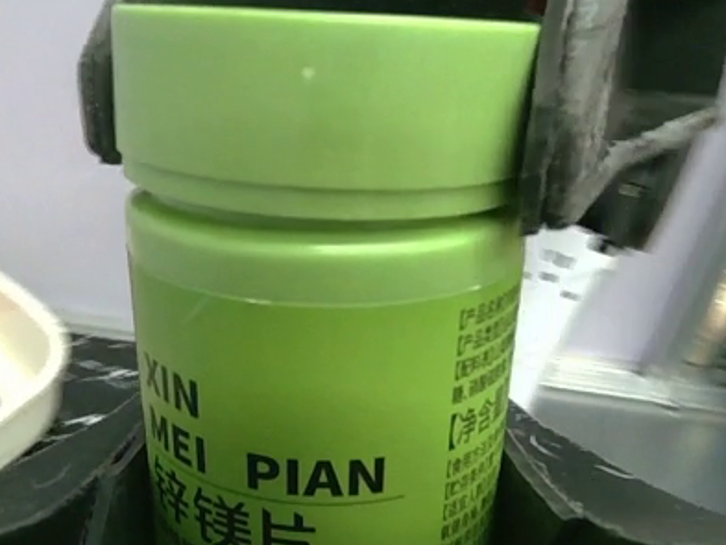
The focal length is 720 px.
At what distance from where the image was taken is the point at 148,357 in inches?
3.36

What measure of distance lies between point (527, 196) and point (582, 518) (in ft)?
0.108

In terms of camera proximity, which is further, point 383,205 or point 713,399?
point 713,399

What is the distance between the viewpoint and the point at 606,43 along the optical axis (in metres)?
0.075

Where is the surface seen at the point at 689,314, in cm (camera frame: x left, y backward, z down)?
(-35.0, -78.3, 4.6)

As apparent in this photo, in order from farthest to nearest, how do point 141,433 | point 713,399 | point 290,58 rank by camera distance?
point 713,399 > point 141,433 > point 290,58

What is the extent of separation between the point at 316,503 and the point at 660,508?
0.122 feet

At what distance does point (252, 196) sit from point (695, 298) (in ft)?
2.596

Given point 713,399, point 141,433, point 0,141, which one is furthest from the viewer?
point 713,399

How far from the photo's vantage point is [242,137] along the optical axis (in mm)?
67

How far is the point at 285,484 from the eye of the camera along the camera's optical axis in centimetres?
7.9

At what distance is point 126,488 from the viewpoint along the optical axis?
9.0 cm

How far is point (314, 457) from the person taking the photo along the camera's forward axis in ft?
0.255

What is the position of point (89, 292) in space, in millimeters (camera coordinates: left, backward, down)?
(331, -856, 25)

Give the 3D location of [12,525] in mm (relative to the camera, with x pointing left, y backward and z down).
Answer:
(33, -65, 24)

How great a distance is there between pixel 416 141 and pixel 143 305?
0.038 metres

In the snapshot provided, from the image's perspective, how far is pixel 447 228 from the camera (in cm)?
7.4

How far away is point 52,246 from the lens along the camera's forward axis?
82.2cm

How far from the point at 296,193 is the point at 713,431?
0.823 meters

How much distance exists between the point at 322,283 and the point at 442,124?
0.75 inches

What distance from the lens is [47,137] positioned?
74.1 centimetres

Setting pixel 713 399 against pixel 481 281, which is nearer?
pixel 481 281
